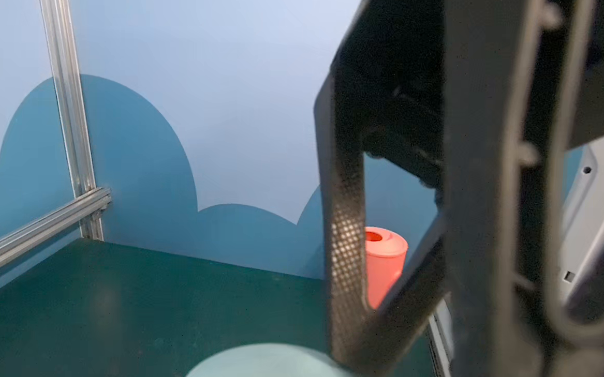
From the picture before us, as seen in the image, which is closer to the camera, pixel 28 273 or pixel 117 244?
pixel 28 273

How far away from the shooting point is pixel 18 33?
0.521 meters

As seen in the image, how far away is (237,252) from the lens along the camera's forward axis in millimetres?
698

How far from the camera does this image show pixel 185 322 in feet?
1.662

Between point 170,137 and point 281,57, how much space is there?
0.810 feet

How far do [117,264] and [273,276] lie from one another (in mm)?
294

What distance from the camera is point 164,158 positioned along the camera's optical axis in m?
0.650

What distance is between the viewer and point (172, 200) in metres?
0.675

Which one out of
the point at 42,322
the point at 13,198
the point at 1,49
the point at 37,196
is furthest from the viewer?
the point at 37,196

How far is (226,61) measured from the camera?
1.937 ft

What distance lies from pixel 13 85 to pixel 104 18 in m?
0.179

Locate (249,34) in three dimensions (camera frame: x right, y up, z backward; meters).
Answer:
(-0.089, 0.231, -0.576)

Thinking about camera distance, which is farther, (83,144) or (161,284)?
(83,144)

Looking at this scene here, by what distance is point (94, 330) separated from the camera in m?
0.464

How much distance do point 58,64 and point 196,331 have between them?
500mm

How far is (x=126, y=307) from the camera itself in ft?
1.685

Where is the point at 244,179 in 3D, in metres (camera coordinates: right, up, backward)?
(-0.114, 0.012, -0.651)
